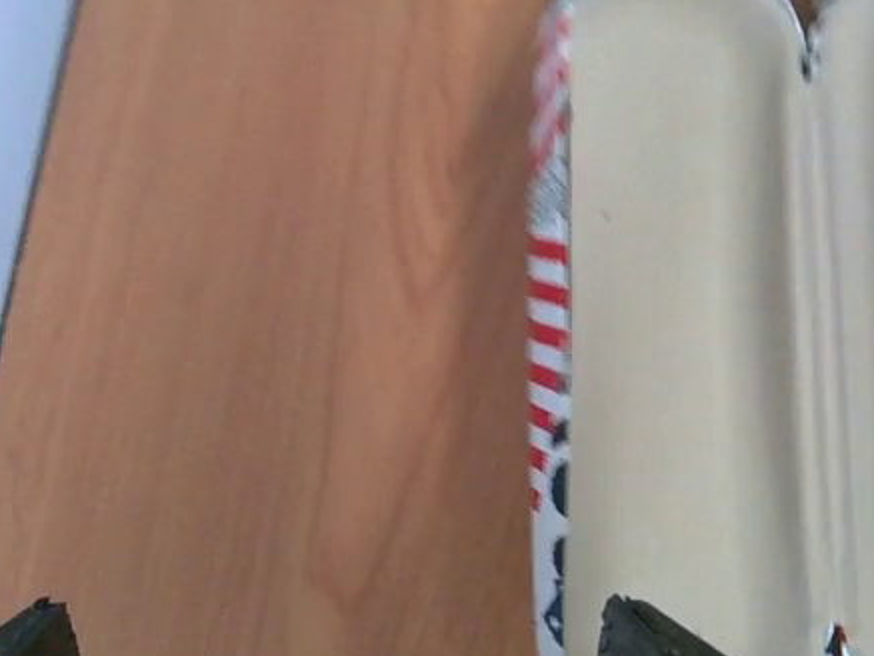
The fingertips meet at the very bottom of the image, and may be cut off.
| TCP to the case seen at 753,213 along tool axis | 9.7 cm |
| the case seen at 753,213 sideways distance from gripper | Right: 9.1 cm |
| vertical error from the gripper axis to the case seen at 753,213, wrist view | Up: 3.0 cm |
